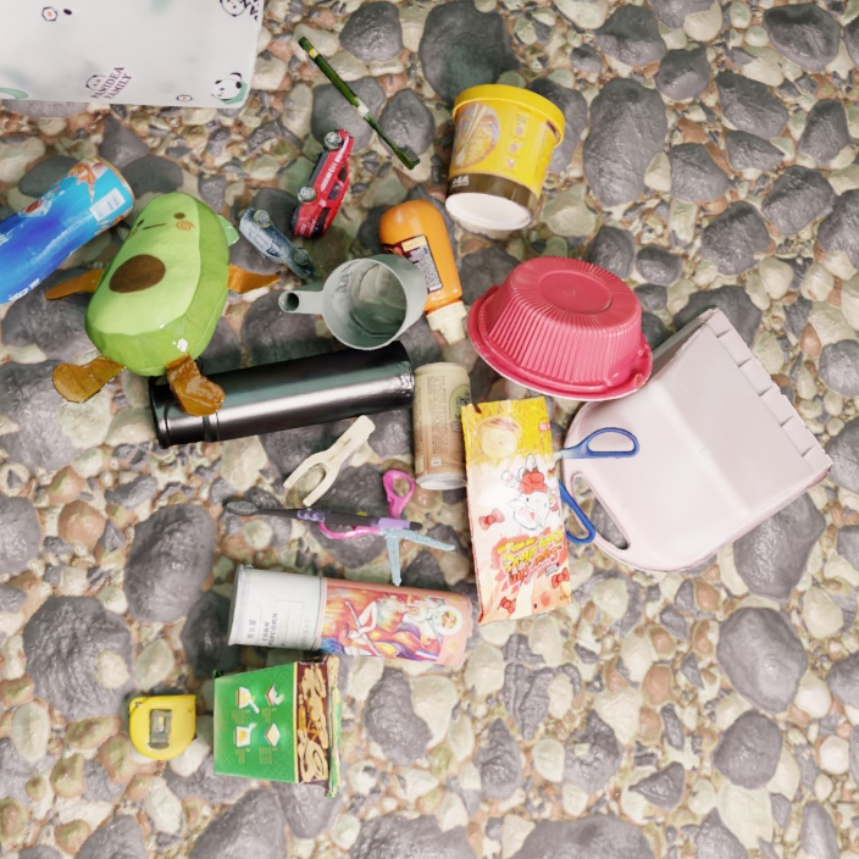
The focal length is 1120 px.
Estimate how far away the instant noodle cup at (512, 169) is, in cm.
116.5
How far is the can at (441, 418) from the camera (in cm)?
109.8
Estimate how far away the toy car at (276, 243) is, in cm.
111.4
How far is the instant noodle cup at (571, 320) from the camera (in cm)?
110.9
